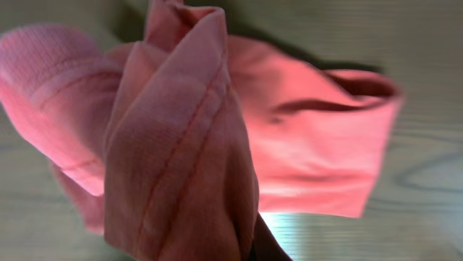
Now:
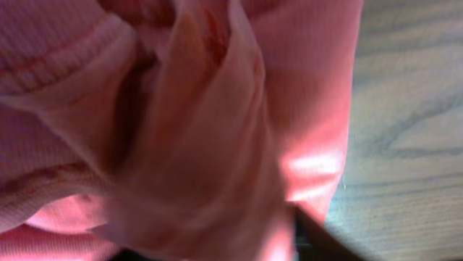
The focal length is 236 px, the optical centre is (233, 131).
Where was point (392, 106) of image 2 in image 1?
[406, 161]
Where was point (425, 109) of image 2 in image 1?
[420, 165]
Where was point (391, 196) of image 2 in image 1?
[402, 213]
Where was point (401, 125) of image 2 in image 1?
[410, 171]
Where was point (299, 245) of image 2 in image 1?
on the gripper
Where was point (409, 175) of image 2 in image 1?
[411, 201]
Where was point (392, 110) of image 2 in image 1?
[406, 163]
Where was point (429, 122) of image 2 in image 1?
[421, 172]
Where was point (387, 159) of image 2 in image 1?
[402, 189]
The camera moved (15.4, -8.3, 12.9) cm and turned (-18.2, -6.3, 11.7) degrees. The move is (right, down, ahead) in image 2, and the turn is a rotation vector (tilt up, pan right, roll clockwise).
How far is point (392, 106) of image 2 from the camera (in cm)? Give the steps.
Match in image 1: (406, 161)
Lens distortion: small
With the camera's turn undone = (406, 161) rotated by (18.2, 6.3, -11.7) degrees = (452, 41)
Shift in y = 41 - 106 = -65 px
Pixels from centre = 41 - 131 = -90 px
Depth = (focal length * move down - pixels from centre * move ahead) / shift = (236 * (-8.3) - (-90) * 12.9) / (-65) = (-1958.8 - (-1161)) / (-65) = -797.8 / (-65) = 12.3 cm
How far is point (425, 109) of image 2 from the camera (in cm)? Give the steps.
Match in image 1: (420, 165)
Lens distortion: small
With the camera's turn undone = (420, 165) rotated by (18.2, 6.3, -11.7) degrees = (469, 42)
Shift in y = 42 - 109 = -67 px
Pixels from centre = 42 - 131 = -89 px
Depth = (focal length * move down - pixels from centre * move ahead) / shift = (236 * (-8.3) - (-89) * 12.9) / (-67) = (-1958.8 - (-1148.1)) / (-67) = -810.7 / (-67) = 12.1 cm
